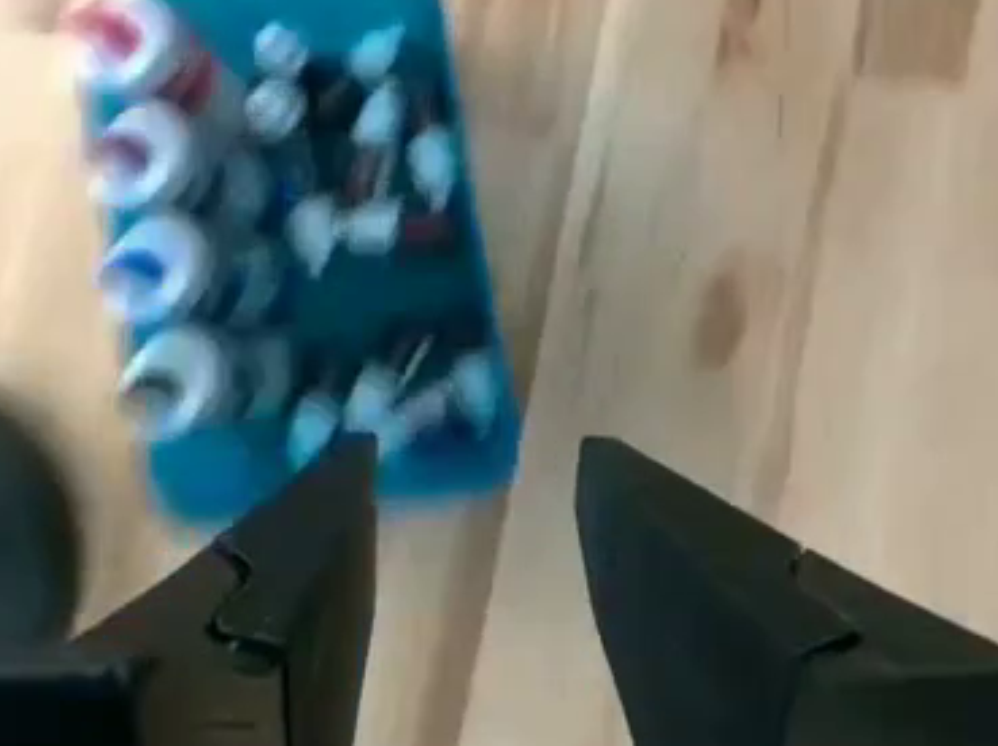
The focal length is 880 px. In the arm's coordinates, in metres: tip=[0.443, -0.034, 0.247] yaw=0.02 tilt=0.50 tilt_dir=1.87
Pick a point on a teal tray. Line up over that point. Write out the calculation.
Teal tray: pixel (447, 444)
Going straight down, the gripper lands at: (530, 458)
Error right in the picture: about -0.031 m
Error up in the picture: about 0.005 m
Picture right, in the arm's axes = (cos(yaw), sin(yaw)) = (cos(0.02), sin(0.02)) = (1.000, 0.020)
Picture up, in the arm's axes = (-sin(yaw), cos(yaw)) = (-0.020, 1.000)
Move = error right * picture right + error up * picture up = -0.031 * (1.000, 0.020) + 0.005 * (-0.020, 1.000) = (-0.031, 0.004) m
Target = tip + move = (0.443, -0.034) + (-0.031, 0.004) = (0.412, -0.030) m
Distance to move = sqrt((-0.031)^2 + 0.004^2) = 0.031 m
Lined up already (within 0.02 m)? 0.031 >= 0.02, so no
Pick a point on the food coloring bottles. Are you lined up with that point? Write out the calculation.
Food coloring bottles: pixel (169, 241)
Going straight down, the gripper lands at: (530, 458)
Error right in the picture: about -0.105 m
Error up in the picture: about 0.065 m
Picture right, in the arm's axes = (cos(yaw), sin(yaw)) = (cos(0.02), sin(0.02)) = (1.000, 0.020)
Picture up, in the arm's axes = (-sin(yaw), cos(yaw)) = (-0.020, 1.000)
Move = error right * picture right + error up * picture up = -0.105 * (1.000, 0.020) + 0.065 * (-0.020, 1.000) = (-0.106, 0.063) m
Target = tip + move = (0.443, -0.034) + (-0.106, 0.063) = (0.337, 0.029) m
Distance to move = sqrt((-0.106)^2 + 0.063^2) = 0.123 m
Lined up (within 0.02 m)? 0.123 >= 0.02, so no
